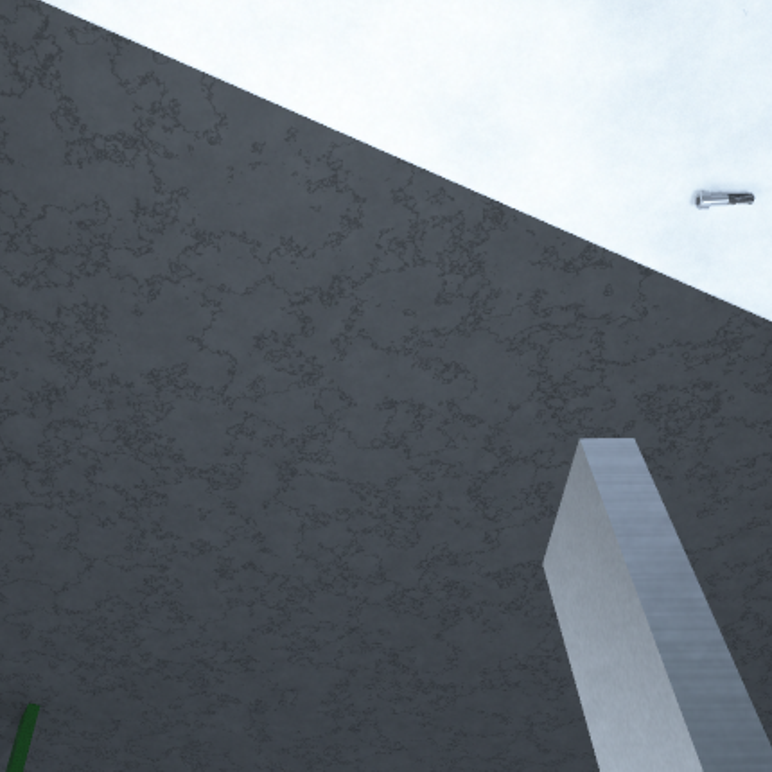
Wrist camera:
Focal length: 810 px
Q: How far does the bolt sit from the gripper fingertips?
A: 41.7 cm
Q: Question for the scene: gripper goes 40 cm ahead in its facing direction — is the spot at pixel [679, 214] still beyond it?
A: no
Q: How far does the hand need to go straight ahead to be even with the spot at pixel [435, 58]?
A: 32.5 cm
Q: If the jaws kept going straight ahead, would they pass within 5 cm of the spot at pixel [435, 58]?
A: no
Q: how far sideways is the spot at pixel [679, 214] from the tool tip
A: right by 21.5 cm
